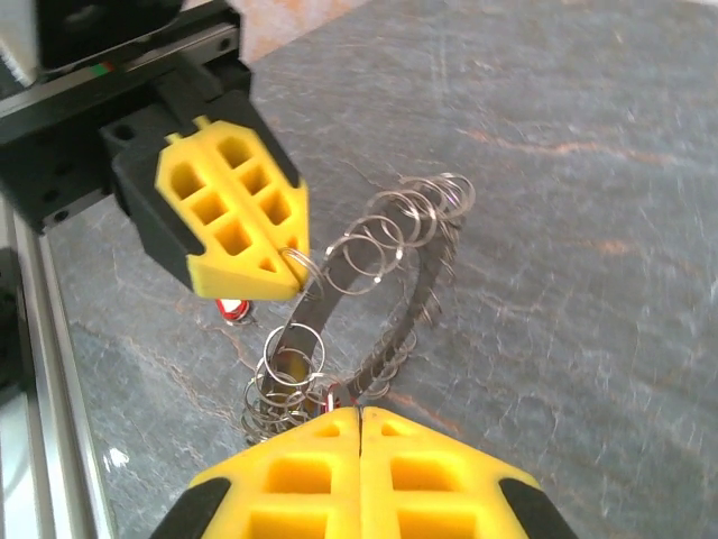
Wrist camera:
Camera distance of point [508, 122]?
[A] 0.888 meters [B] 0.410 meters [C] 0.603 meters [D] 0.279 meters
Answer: [B] 0.410 meters
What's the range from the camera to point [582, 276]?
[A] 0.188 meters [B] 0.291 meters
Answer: [B] 0.291 meters
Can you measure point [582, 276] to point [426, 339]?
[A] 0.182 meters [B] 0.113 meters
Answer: [B] 0.113 meters
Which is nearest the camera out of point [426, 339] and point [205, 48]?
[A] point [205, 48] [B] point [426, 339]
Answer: [A] point [205, 48]
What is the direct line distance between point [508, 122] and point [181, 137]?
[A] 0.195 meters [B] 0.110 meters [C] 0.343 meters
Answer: [C] 0.343 meters
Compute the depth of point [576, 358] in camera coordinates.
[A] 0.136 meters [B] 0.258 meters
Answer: [B] 0.258 meters
